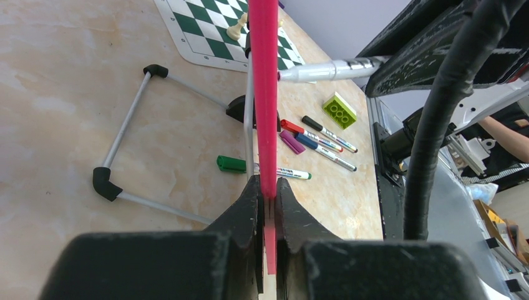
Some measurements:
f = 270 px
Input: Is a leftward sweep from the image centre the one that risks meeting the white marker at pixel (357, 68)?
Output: No.
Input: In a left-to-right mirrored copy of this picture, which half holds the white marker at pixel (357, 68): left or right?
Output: Left.
